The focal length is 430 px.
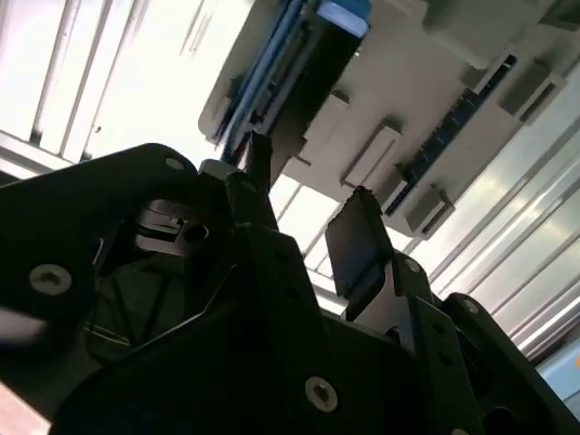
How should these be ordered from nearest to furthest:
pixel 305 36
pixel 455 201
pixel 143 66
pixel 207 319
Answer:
pixel 207 319, pixel 305 36, pixel 143 66, pixel 455 201

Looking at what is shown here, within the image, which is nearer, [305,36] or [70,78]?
[305,36]

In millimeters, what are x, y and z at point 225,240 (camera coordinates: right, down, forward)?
(-16, 6, 106)

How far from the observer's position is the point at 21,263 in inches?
2.46

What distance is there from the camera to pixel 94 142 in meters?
0.330

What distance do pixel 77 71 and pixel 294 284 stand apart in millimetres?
291

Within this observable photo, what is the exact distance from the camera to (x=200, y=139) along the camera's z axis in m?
0.329

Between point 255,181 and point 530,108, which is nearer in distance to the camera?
point 255,181

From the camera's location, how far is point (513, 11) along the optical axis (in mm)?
151

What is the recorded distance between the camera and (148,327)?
1.261 metres

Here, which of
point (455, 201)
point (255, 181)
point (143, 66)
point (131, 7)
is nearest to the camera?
point (255, 181)

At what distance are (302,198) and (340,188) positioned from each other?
34 mm

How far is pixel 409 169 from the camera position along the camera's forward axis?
12.88 inches

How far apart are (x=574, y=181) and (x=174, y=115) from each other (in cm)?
32.2

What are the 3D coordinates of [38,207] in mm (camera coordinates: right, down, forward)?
(-44, -2, 73)

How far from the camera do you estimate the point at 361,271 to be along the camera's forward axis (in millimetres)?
126

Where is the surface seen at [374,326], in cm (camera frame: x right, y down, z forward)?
(2.1, 2.7, 10.9)

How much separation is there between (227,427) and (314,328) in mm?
21

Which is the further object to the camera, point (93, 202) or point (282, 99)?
point (282, 99)

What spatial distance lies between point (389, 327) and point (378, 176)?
0.245 m

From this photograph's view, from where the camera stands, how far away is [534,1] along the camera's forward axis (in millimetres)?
151

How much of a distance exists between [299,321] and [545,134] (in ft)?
1.087

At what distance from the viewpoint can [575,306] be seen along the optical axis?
423 mm
